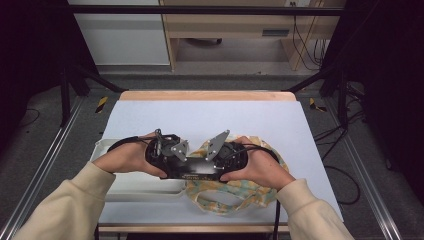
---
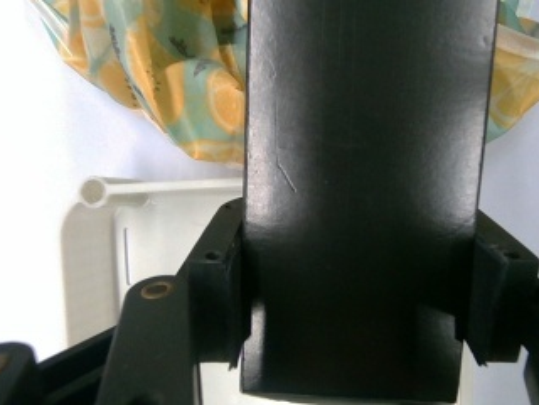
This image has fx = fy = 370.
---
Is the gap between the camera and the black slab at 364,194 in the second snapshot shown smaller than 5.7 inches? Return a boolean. true
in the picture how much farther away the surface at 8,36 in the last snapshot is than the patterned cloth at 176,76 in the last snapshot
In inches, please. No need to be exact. 4 inches
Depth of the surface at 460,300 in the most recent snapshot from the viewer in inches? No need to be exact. 3 inches
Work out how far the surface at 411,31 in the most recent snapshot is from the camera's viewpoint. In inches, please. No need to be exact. 3 inches
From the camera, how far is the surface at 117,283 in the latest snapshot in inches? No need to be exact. 9 inches
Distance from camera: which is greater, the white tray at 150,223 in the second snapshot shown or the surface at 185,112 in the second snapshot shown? the white tray at 150,223 in the second snapshot shown
